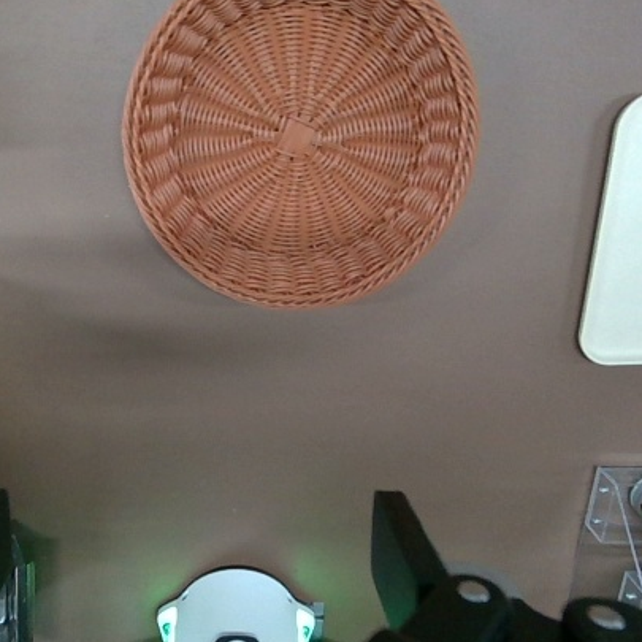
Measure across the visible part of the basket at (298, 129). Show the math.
True size ≈ 28.8 cm
Edge pixels: (124, 125), (477, 125)
Size in pixels = 477 − 124 = 353 px
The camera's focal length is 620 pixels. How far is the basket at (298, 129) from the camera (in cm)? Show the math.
Depth = focal length × true size ÷ size in pixels = 620 × 28.8 ÷ 353 = 50.6 cm
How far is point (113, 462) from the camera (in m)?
0.674
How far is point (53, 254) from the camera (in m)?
0.597
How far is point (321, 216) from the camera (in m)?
0.570
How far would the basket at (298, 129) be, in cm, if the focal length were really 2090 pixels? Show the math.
Depth = focal length × true size ÷ size in pixels = 2090 × 28.8 ÷ 353 = 170.5 cm
